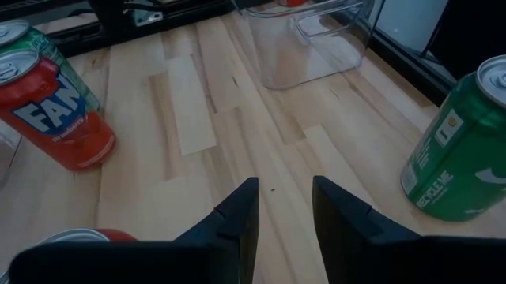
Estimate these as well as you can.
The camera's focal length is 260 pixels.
The red can at pixel x=44, y=111 sits 224 millimeters from the camera.
The lateral shift required before the jaws line up with the red can at pixel x=44, y=111 is 197 millimeters left.
On the wrist cam picture, the red can at pixel x=44, y=111 is away from where the fingers aim, vertically, by 3 millimeters up.
The TCP must translate sideways to align with the green can at pixel x=454, y=172, by 121 millimeters right.
Measured along the approach axis, the fingertips are short of the green can at pixel x=454, y=172 by 54 millimeters.
